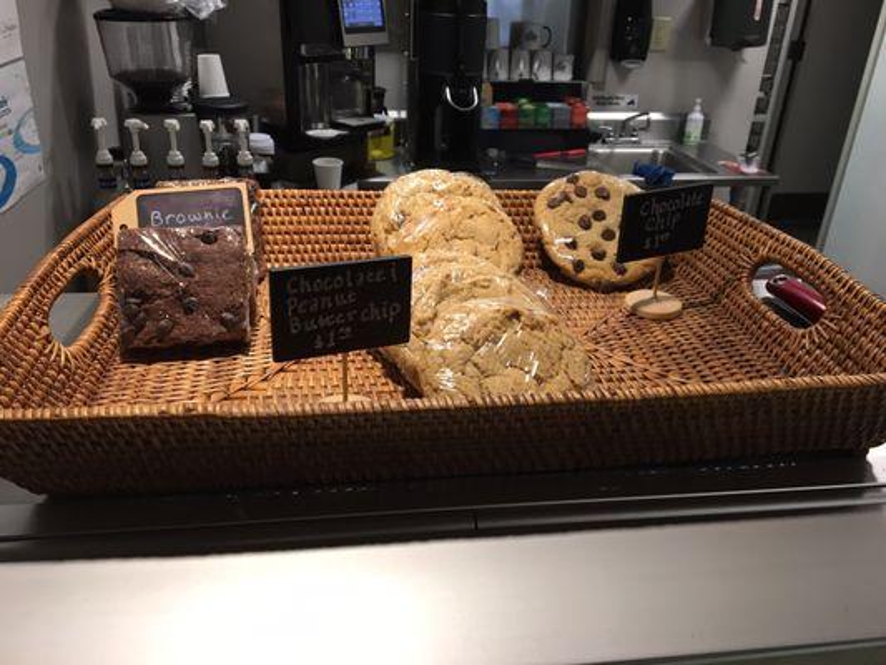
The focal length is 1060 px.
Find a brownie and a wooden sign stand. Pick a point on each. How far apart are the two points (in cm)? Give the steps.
Brownie: pixel (183, 286), depth: about 65.8 cm
Wooden sign stand: pixel (654, 301), depth: about 73.5 cm
Difference across the image: about 30.8 cm
Depth difference = 73.5 - 65.8 = 7.7 cm
Straight-line distance = sqrt(difference across the image^2 + depth difference^2) = sqrt(30.8^2 + 7.7^2) = 31.7 cm
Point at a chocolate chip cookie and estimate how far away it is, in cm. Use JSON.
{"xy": [456, 230], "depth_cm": 73.9}
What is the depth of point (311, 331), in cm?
54.5
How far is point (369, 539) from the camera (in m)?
0.52
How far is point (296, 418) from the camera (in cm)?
50.5
